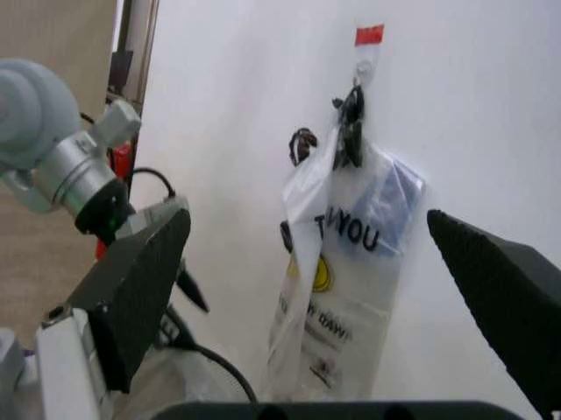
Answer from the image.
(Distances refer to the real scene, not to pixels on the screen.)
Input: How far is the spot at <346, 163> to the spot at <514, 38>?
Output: approx. 0.260 m
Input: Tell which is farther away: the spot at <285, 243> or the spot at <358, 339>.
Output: the spot at <285, 243>
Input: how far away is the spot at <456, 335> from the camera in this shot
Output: approx. 0.402 m
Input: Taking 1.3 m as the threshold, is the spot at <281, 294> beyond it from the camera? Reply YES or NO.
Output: NO
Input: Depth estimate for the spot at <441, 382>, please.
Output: approx. 0.409 m
